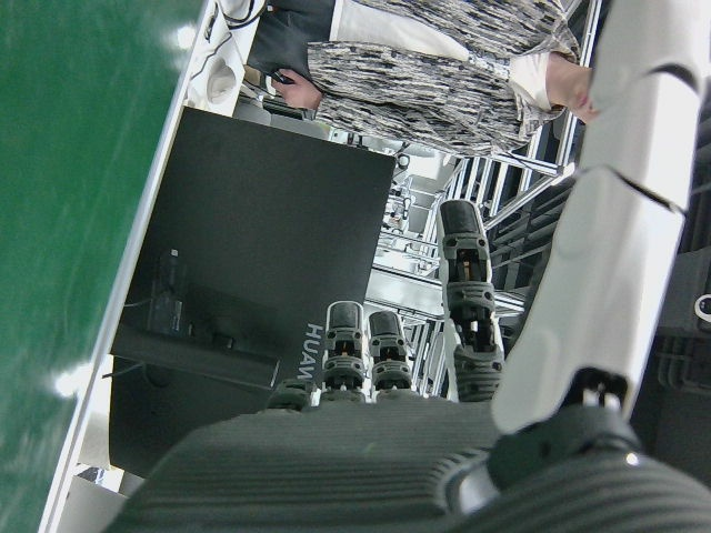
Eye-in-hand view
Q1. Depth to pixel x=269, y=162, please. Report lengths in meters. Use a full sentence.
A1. In camera coordinates, pixel x=269, y=162 has a depth of 0.633 m.

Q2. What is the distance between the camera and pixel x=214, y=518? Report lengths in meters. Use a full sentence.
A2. From the lens, pixel x=214, y=518 is about 0.070 m away.

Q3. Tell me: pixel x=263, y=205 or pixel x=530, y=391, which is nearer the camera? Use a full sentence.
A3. Pixel x=263, y=205 and pixel x=530, y=391 differ in depth, and the closer of them is pixel x=530, y=391.

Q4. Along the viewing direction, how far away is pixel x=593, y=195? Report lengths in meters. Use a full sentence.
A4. The distance from the camera to pixel x=593, y=195 is 0.072 m.

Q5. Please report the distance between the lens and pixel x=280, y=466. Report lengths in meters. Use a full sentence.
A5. The range from the camera to pixel x=280, y=466 is 0.078 m.

